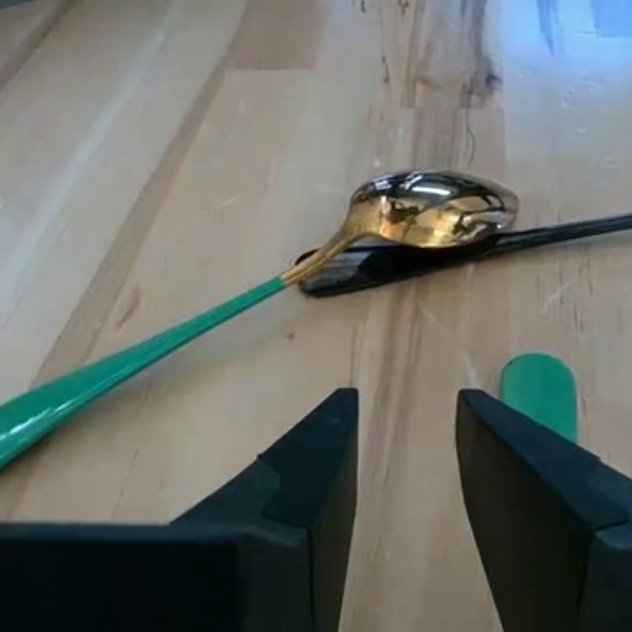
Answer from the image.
For 'the gripper does not have the green handle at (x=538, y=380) on its ___ side' to be accurate in the camera view, which word goes in the blank, right or left?

left

The green handle would fall on which page of a book spread, left or right, if the image is printed mirrored?

left

